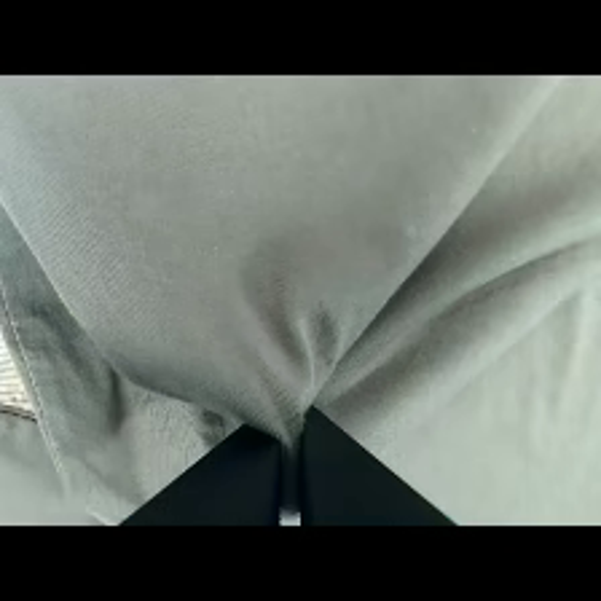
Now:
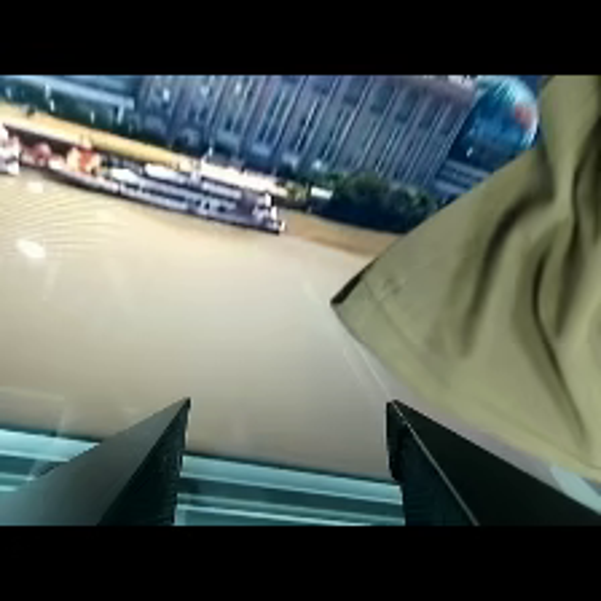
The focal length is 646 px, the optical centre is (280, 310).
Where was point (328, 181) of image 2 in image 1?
out of view
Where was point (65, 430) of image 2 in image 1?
out of view
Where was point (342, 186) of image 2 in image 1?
out of view
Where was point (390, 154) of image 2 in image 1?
out of view
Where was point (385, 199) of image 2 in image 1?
out of view
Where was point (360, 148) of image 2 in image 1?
out of view
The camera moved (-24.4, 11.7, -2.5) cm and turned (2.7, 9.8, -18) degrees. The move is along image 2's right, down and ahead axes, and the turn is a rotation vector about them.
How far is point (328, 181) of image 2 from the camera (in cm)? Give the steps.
Match in image 1: out of view, so can't triangulate
Estimated depth: about 26.3 cm
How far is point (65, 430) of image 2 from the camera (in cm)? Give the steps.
Match in image 1: out of view, so can't triangulate
Estimated depth: about 29.6 cm
